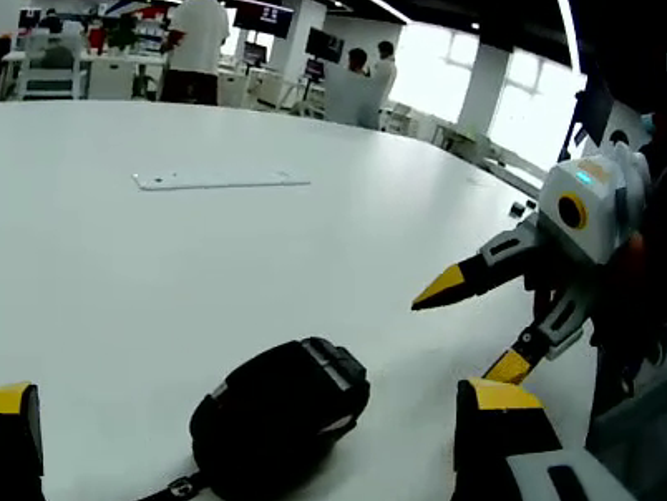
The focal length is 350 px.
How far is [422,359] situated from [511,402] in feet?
0.69

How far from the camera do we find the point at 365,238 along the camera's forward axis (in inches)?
18.75

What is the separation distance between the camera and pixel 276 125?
98.3 centimetres

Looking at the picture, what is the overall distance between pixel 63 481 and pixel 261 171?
21.24 inches

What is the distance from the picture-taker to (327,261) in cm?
38.9

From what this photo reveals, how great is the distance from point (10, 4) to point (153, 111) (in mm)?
5063

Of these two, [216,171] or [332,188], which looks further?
[332,188]

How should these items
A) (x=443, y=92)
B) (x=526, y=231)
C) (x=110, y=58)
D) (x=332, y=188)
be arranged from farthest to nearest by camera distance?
1. (x=443, y=92)
2. (x=110, y=58)
3. (x=332, y=188)
4. (x=526, y=231)

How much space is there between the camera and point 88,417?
0.480 feet

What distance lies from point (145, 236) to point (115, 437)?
0.22 m

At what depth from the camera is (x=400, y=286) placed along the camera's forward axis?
39.3cm

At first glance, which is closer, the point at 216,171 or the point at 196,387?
the point at 196,387

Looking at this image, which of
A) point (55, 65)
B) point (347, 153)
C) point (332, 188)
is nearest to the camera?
point (332, 188)

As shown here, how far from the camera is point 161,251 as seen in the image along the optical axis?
11.97 inches

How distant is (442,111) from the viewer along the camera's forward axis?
219.18 inches

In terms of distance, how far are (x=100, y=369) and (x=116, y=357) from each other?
1.5 centimetres

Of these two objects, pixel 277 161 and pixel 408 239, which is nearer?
pixel 408 239

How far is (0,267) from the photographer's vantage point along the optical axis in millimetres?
193

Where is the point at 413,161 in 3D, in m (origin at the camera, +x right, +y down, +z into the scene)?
(0.274, -0.286, 1.124)

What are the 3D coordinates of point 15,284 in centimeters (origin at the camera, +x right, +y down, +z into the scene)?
(-24.1, 3.4, 19.0)

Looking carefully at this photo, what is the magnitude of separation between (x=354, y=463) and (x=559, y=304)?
17.3 centimetres

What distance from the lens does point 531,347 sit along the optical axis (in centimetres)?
20.8

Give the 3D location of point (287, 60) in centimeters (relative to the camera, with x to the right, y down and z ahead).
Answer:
(-73.5, -348.6, 577.9)
